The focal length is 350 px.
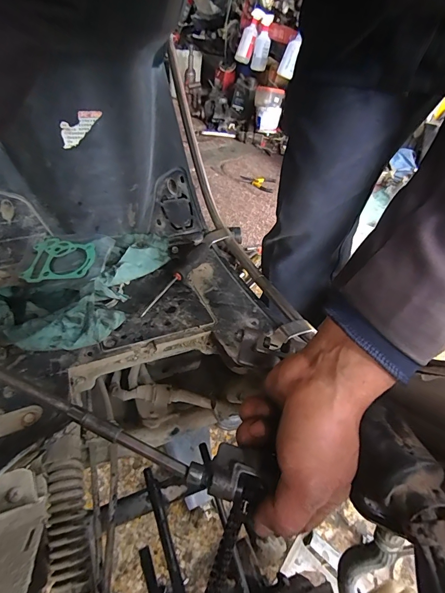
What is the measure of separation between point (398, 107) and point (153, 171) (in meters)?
0.416

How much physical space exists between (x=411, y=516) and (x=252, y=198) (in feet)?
4.106

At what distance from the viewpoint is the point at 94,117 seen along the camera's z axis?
1.579 feet

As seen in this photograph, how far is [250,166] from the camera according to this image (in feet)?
5.171

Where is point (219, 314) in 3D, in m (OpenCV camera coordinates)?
(-0.006, 0.026, 0.516)

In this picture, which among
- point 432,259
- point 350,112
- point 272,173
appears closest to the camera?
point 432,259

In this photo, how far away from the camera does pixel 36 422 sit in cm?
36.1

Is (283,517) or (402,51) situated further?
(402,51)

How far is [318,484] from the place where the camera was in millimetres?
208

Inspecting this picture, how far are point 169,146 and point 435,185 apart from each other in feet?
1.829

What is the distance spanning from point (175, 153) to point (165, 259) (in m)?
0.236

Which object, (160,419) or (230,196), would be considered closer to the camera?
(160,419)

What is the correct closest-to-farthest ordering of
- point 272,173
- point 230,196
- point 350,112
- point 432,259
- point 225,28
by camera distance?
point 432,259
point 350,112
point 230,196
point 272,173
point 225,28

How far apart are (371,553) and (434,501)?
9.92 inches

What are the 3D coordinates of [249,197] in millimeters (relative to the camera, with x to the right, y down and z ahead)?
(102, -393, 1360)

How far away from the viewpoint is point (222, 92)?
6.691 feet

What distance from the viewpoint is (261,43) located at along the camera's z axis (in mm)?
1686

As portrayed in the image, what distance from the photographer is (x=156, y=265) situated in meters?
0.571

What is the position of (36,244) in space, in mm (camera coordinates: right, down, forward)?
(-314, -87, 562)

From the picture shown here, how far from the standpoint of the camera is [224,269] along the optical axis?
597 millimetres

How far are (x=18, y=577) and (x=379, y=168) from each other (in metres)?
0.525

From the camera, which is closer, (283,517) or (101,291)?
(283,517)

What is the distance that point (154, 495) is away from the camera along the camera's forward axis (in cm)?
25.2
